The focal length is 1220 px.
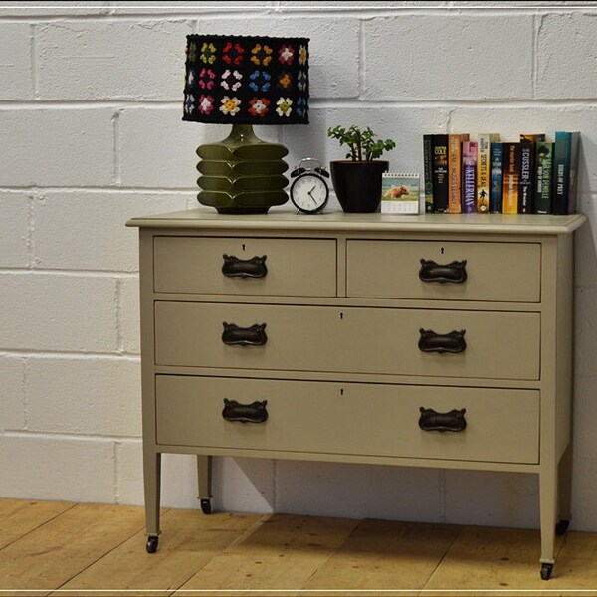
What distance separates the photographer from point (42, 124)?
11.1 feet

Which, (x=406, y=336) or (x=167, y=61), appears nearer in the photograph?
(x=406, y=336)

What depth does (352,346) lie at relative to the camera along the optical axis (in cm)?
279

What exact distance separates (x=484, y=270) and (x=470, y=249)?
0.18ft

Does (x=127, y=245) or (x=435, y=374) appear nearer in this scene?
(x=435, y=374)

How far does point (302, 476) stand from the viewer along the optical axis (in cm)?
332

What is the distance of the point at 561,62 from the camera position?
3.04 metres

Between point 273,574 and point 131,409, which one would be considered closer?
point 273,574

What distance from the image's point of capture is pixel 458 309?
272 centimetres

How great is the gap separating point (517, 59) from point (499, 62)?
45 mm

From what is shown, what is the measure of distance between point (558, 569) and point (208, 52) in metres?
1.48

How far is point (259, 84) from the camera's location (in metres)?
2.94

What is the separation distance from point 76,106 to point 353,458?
128cm

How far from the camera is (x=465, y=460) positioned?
2752mm

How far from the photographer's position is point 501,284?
8.81 ft

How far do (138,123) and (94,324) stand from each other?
572mm

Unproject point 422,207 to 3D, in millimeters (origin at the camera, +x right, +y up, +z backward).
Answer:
(325, 238, -3186)

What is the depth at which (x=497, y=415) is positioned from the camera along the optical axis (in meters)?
2.72

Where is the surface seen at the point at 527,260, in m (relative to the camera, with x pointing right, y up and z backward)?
(0.50, 0.08, -2.66)

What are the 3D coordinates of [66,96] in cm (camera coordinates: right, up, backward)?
(-64, 56, -336)

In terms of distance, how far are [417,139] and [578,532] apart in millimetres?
1097
